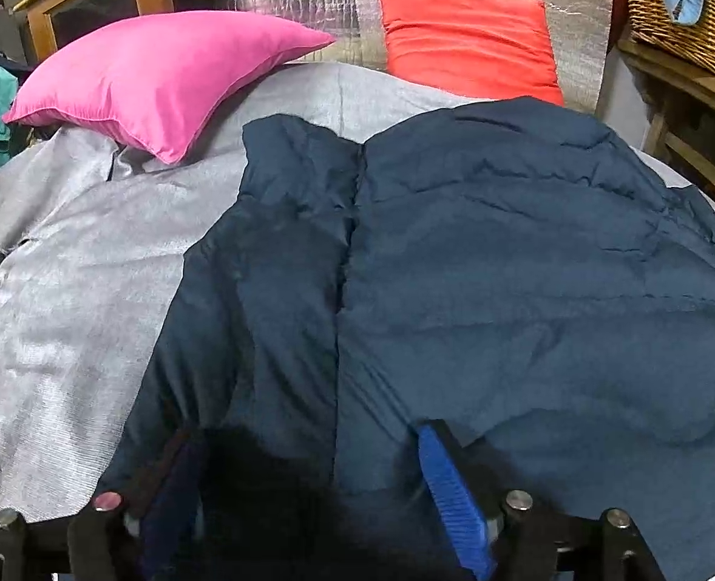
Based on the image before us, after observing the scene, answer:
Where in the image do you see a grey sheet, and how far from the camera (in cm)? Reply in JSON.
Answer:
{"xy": [25, 309], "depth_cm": 23.3}

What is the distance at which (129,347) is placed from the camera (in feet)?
0.66

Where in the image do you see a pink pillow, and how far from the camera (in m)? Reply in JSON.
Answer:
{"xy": [164, 72], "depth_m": 0.333}

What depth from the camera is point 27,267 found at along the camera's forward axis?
286 mm

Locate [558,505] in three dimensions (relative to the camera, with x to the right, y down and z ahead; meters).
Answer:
(0.068, 0.066, 0.093)

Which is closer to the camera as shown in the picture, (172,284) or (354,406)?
(354,406)

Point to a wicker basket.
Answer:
[710,40]

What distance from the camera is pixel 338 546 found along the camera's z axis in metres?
0.10

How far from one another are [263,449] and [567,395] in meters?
0.11

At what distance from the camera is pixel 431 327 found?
0.14m

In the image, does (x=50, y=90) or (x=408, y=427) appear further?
(x=50, y=90)

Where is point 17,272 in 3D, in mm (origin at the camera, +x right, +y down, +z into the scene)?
(-370, -34, 284)

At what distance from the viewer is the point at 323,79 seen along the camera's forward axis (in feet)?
1.65

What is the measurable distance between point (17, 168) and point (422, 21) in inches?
33.01

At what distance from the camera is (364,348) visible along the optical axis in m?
0.14

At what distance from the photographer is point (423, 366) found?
0.13 m

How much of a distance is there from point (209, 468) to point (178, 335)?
5.4cm

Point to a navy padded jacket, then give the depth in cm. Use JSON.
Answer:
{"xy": [521, 291], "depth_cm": 14.4}

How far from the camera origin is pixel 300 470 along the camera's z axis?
4.34 inches

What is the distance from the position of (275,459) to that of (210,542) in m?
0.04

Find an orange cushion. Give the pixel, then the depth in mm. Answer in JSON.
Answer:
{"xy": [467, 47], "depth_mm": 660}

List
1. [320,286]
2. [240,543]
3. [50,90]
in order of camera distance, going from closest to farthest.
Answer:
[240,543] < [320,286] < [50,90]
